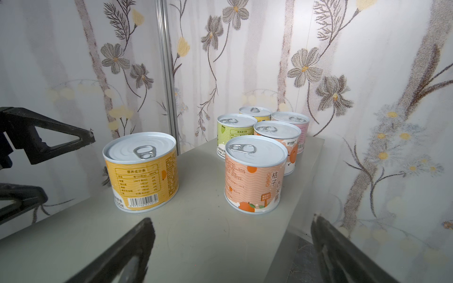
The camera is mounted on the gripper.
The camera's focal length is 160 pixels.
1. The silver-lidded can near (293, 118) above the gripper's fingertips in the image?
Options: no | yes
yes
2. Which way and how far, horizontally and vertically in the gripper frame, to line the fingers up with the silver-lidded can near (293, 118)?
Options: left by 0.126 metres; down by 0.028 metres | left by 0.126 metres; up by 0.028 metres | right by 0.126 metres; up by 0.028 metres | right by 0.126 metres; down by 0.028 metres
right by 0.126 metres; down by 0.028 metres
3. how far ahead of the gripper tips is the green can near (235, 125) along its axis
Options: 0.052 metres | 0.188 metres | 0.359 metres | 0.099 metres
0.188 metres
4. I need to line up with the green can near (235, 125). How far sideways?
right by 0.008 metres
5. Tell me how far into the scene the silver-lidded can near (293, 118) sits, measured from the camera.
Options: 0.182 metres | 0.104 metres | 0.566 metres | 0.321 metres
0.321 metres
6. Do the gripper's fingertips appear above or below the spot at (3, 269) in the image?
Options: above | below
above
